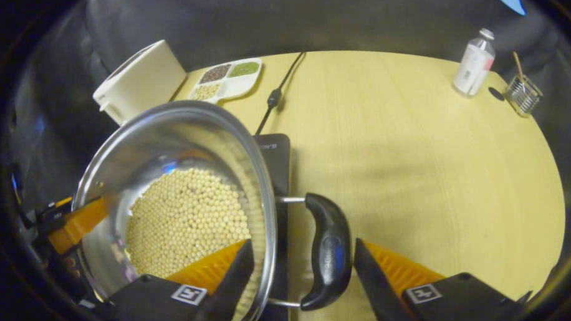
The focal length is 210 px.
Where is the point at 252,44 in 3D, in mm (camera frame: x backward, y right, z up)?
(-407, -87, 319)

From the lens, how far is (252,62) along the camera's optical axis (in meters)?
0.408

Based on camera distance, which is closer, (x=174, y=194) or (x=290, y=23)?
(x=174, y=194)

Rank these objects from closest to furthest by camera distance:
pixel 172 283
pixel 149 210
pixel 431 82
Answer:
pixel 172 283
pixel 149 210
pixel 431 82

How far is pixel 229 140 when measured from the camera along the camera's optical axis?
0.162m

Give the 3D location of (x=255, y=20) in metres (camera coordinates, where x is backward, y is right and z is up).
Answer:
(-0.340, -0.077, 0.355)

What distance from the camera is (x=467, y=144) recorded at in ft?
0.739

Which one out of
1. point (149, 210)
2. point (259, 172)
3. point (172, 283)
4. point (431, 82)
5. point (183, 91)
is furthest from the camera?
point (183, 91)

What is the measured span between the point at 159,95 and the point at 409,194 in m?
0.510

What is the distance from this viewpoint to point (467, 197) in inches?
7.31

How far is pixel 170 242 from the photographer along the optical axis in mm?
187

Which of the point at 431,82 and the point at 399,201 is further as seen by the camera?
the point at 431,82

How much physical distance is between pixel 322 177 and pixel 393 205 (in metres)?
0.099

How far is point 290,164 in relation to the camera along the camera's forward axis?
21.1 centimetres

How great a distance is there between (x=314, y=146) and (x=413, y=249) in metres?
0.205

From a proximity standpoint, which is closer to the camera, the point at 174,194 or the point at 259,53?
the point at 174,194

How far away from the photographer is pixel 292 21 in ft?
1.125

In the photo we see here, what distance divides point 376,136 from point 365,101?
8.7cm

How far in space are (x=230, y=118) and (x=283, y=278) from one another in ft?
0.534

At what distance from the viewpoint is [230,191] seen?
0.202 m

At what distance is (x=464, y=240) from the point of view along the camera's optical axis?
0.514 feet

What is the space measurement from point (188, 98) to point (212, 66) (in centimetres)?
15.3

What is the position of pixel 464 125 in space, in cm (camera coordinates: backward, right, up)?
(-24.3, 31.3, 7.3)
